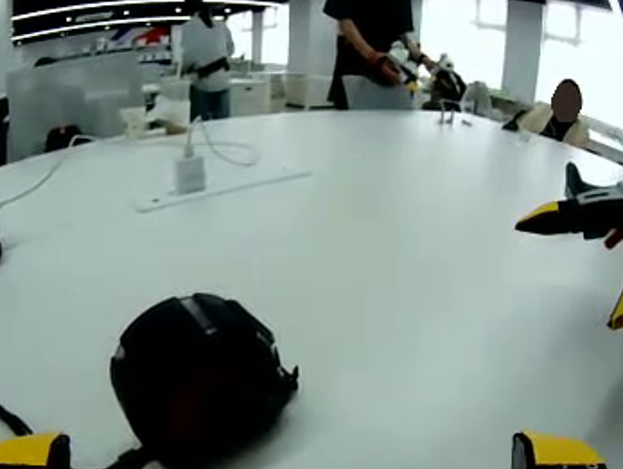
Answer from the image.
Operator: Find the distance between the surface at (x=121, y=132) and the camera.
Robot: Approx. 105.1 cm
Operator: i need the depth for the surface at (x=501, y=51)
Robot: Approx. 476.4 cm
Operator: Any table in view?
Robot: Yes
